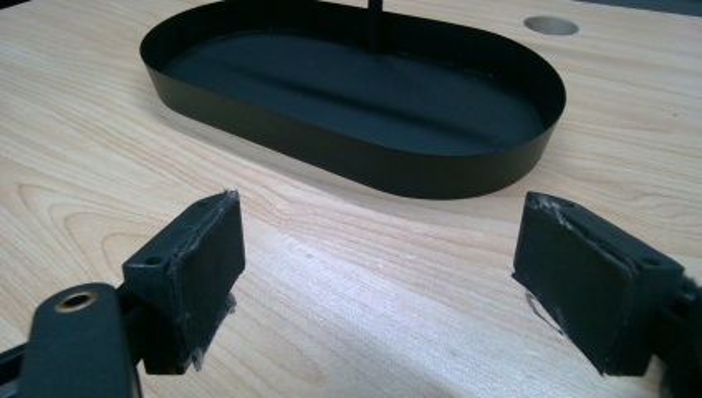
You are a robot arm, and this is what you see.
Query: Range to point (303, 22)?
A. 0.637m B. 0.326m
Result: B. 0.326m
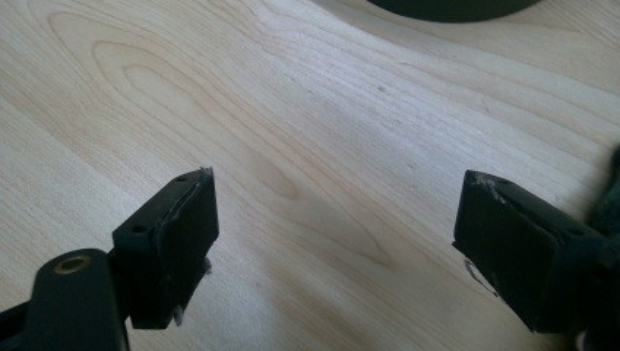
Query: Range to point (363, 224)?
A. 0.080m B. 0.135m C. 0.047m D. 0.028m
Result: B. 0.135m
